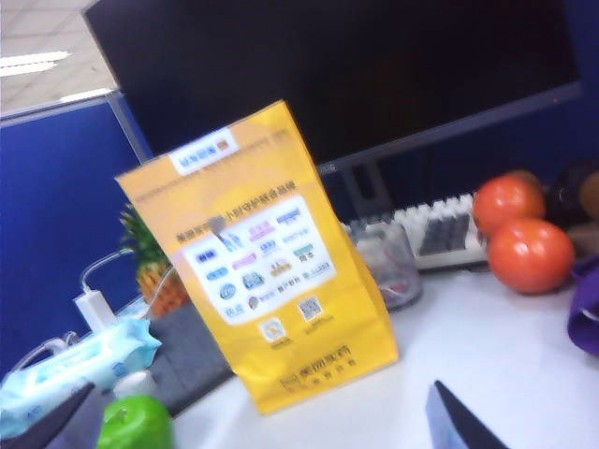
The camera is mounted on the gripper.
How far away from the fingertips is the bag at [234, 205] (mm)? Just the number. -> 282
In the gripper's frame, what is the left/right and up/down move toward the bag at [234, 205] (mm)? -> 57 left and 97 down
